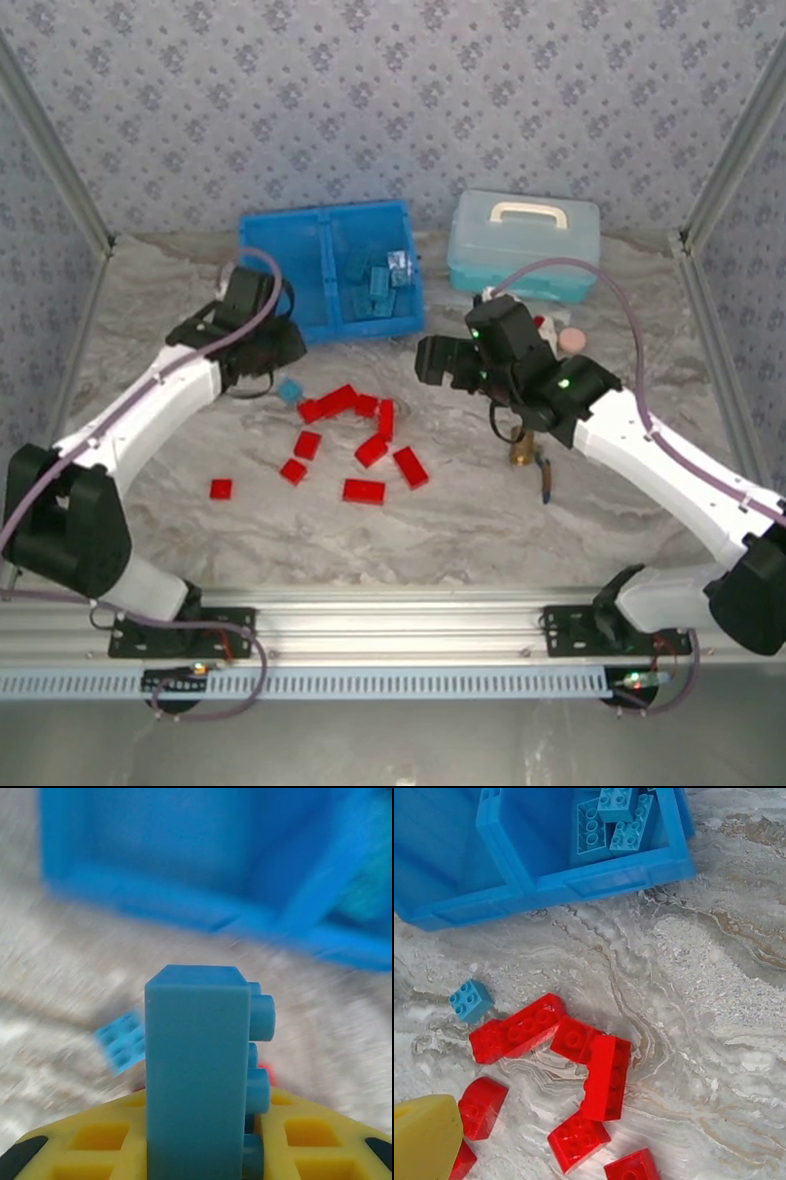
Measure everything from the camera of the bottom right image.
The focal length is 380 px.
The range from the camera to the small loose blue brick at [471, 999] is 0.376 metres.
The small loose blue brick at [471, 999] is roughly 0.039 metres across.
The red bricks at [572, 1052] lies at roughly 0.319 metres from the camera.
